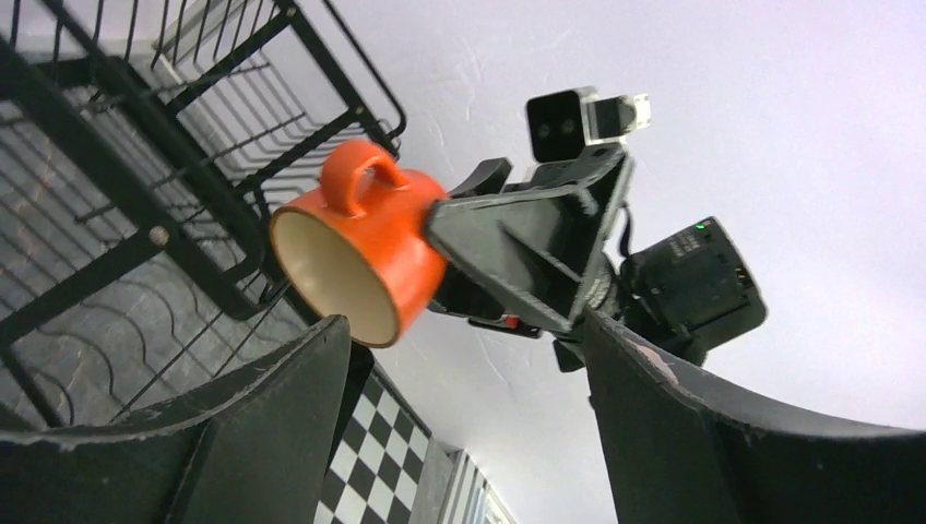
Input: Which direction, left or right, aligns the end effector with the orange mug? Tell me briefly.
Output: My answer: left.
